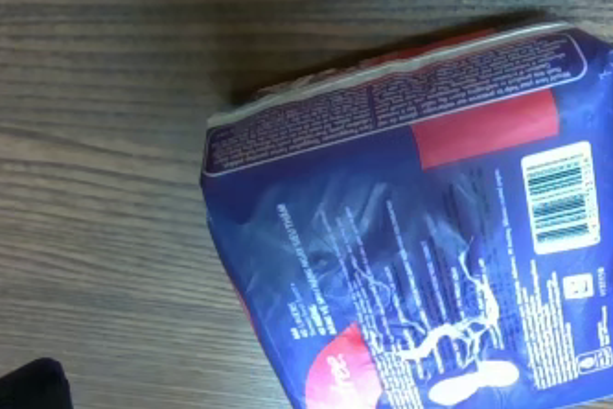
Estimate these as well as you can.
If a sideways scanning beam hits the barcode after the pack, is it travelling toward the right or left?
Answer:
right
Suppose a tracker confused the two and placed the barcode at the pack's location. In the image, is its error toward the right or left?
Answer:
left
